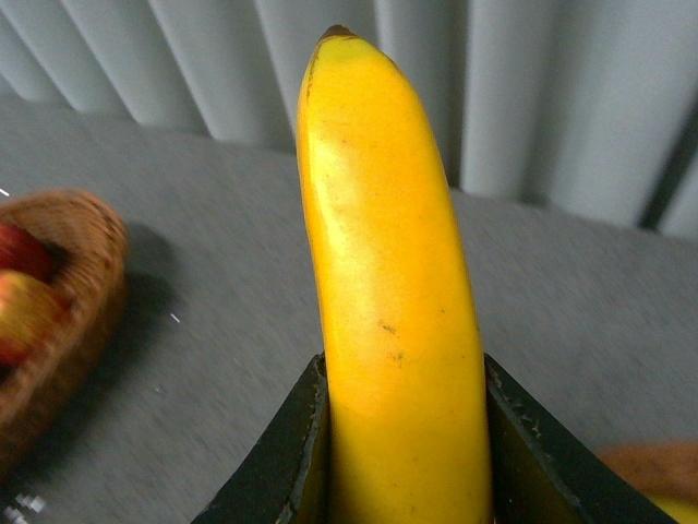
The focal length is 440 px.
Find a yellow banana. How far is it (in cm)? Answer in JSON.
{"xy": [387, 306], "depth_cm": 7.9}
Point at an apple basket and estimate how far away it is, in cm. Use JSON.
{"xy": [53, 317], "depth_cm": 35.9}
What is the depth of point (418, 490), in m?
0.07
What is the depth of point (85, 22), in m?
0.49
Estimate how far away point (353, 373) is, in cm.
7.7
